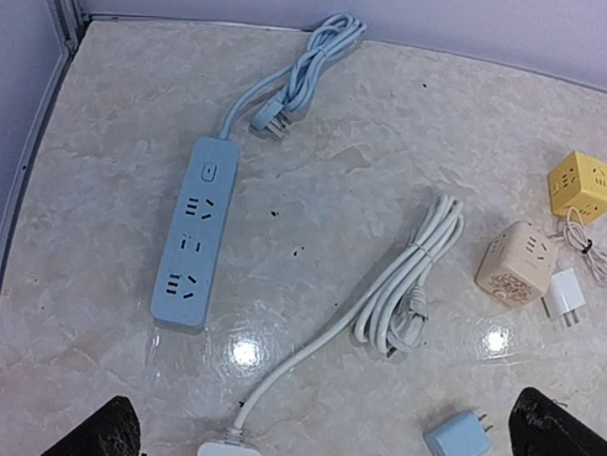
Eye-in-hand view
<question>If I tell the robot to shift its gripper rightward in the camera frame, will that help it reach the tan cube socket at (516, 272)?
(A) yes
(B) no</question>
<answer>(A)</answer>
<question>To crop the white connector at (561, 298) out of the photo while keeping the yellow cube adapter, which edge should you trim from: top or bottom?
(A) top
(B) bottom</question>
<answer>(B)</answer>
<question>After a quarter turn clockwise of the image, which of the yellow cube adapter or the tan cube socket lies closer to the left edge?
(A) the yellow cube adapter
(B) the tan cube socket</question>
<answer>(B)</answer>
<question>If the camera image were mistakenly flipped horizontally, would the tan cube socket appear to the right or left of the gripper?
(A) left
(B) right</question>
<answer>(A)</answer>
